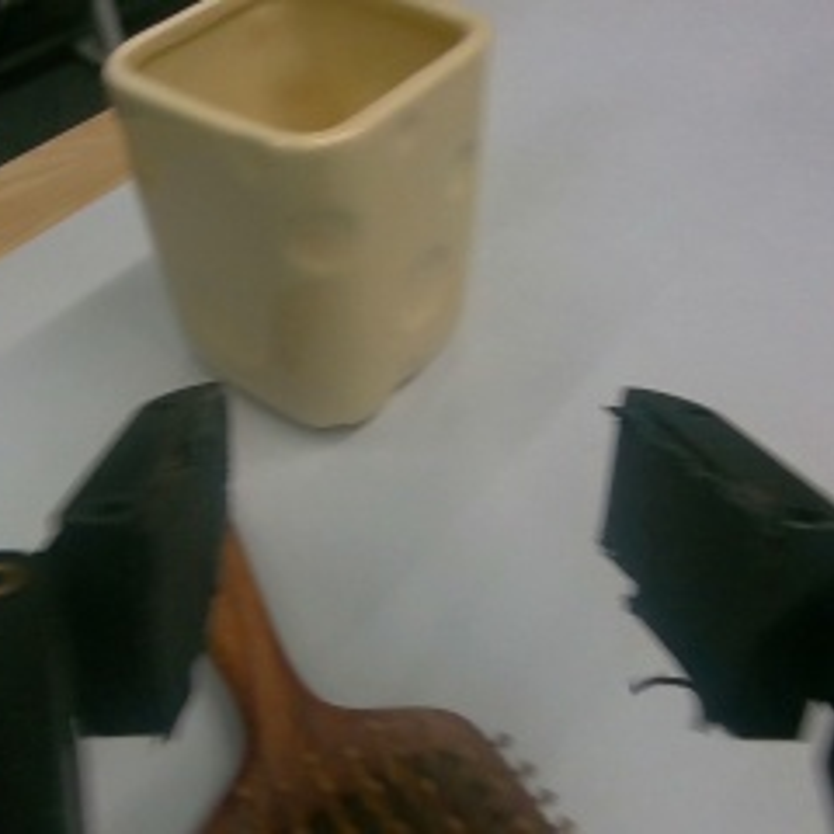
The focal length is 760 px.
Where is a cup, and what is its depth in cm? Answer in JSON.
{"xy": [304, 102], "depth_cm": 24.7}
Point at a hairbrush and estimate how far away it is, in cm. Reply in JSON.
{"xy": [349, 773], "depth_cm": 17.4}
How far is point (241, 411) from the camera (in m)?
0.265
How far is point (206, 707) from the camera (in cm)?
20.2
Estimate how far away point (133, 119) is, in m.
0.195
